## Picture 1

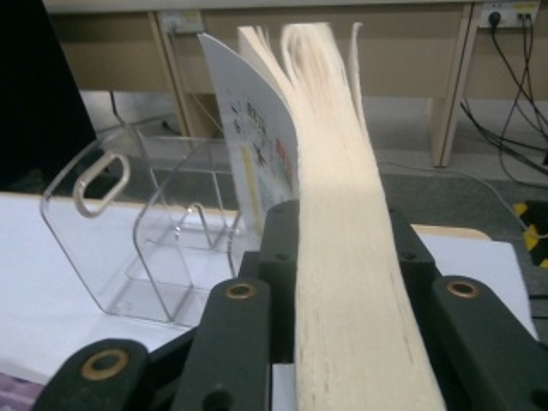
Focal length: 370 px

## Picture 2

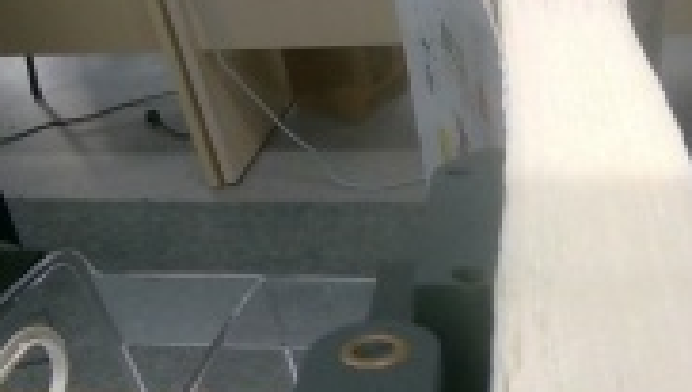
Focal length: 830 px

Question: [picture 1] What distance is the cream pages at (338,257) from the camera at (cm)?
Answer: 7.9

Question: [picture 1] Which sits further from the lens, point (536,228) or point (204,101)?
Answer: point (204,101)

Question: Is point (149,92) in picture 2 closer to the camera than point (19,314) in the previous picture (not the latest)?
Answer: no

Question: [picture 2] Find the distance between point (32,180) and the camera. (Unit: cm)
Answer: 210.8

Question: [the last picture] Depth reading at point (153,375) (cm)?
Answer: 41.2

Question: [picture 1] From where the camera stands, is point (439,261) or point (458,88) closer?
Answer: point (439,261)

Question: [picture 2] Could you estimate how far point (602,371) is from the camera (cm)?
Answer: 6.8

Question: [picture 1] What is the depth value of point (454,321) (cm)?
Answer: 6.1

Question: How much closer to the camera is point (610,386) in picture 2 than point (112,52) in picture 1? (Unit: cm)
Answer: 160.9

